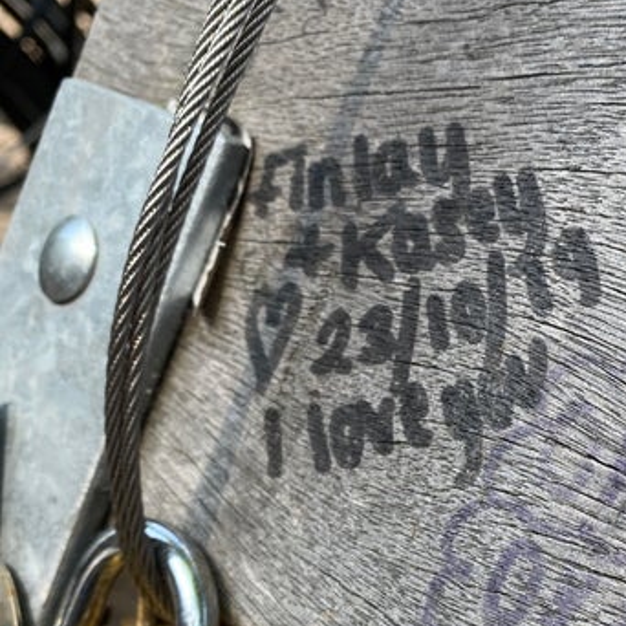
From one end to the other, the drawn heart symbol is roughly 1.9 centimeters.
Tip to tip, the metal hardware on bench at (x=68, y=260) measures about 1.6 centimeters.
The distance from the camera to the drawn heart symbol comes out to 33.0 centimeters.
The distance of the drawn heart symbol at (x=271, y=324) from the metal hardware on bench at (x=68, y=260) is about 4.3 centimeters.
